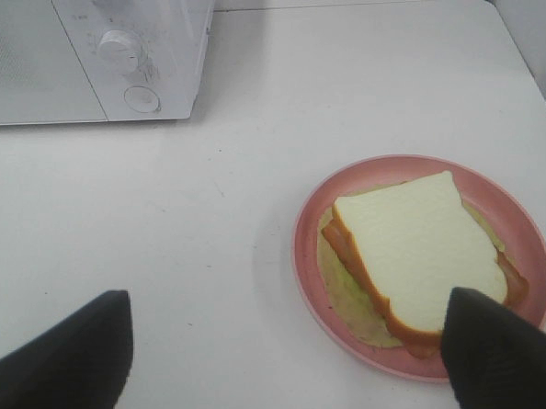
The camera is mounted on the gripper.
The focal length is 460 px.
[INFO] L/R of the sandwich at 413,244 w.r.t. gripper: right
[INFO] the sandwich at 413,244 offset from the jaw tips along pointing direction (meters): 0.218
